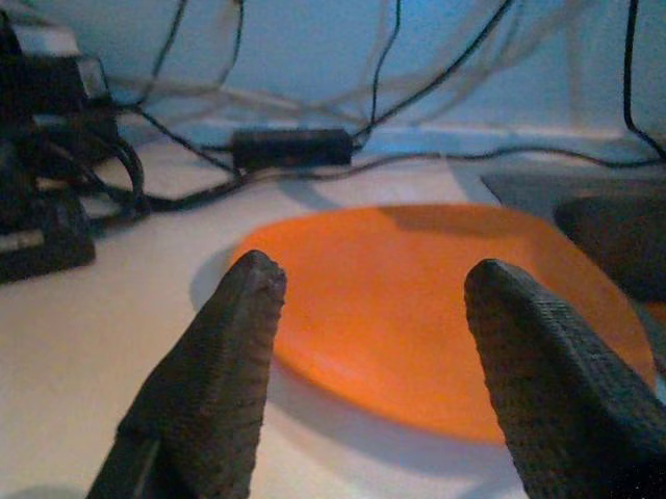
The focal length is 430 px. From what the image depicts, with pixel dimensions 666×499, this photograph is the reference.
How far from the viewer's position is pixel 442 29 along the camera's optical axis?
43.3cm

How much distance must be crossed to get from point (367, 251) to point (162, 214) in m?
0.18

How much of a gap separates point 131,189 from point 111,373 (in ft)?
0.64

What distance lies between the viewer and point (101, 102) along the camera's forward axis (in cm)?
42.8

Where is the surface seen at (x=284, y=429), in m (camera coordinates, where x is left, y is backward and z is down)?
(0.022, -0.183, 0.074)

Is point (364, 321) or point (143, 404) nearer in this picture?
point (143, 404)

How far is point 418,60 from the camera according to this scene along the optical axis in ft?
1.47

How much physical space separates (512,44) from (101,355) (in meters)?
0.48

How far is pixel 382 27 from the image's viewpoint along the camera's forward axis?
0.43m

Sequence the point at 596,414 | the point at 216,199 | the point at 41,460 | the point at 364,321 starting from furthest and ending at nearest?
the point at 216,199
the point at 364,321
the point at 41,460
the point at 596,414

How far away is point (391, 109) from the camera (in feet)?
1.58

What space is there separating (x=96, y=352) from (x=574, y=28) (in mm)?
527

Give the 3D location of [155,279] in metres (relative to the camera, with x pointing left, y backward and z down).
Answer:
(0.118, -0.274, 0.014)

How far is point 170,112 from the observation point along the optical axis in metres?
0.47

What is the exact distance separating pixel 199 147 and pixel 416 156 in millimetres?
246

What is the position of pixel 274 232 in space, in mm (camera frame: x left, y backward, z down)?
(44, -301, -18)

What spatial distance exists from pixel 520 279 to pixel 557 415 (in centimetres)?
3.0

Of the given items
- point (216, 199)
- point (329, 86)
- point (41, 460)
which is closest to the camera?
point (41, 460)

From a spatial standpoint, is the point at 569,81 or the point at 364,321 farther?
the point at 569,81

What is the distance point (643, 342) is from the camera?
210 millimetres

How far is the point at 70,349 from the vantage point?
0.22 meters

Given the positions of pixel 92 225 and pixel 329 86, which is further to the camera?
pixel 329 86

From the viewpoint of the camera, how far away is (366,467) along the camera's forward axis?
17.0 cm
